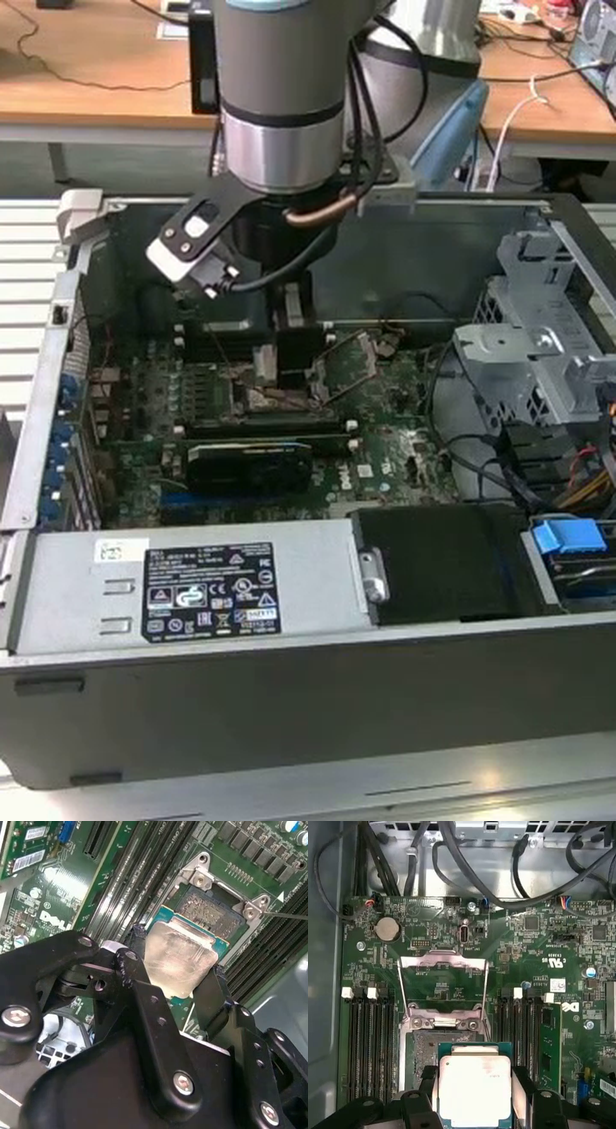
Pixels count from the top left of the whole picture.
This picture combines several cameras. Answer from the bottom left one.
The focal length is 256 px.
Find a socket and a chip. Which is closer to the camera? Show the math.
Socket: pixel (213, 908), depth ≈ 18.9 cm
Chip: pixel (179, 952), depth ≈ 14.2 cm
Comparison: 14.2 < 18.9
Closer: chip
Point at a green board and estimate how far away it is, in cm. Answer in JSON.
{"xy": [51, 904], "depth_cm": 19.2}
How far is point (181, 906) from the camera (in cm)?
18.9
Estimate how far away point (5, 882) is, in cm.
12.8
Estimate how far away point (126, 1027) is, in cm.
8.1
